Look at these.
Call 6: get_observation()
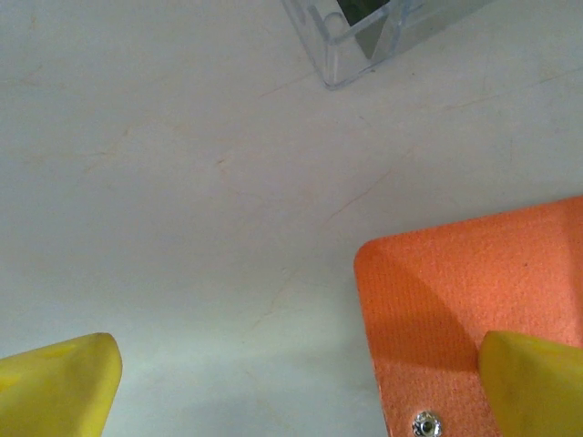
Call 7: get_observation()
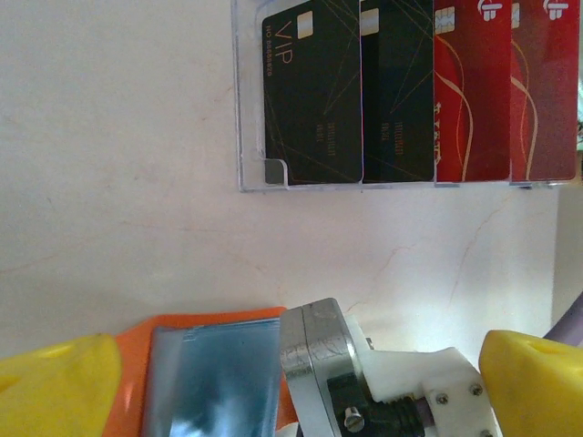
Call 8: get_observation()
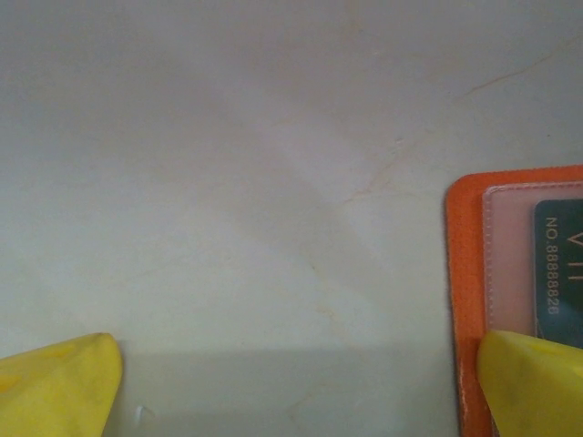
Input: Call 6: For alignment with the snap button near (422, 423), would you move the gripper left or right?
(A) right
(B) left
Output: A
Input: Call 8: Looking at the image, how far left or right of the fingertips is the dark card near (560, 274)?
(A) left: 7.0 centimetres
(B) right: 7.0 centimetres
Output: B
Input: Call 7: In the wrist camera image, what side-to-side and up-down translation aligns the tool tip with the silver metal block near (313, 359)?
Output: right: 0.5 centimetres; down: 0.9 centimetres
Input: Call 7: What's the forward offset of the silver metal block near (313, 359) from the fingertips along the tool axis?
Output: 0.6 centimetres
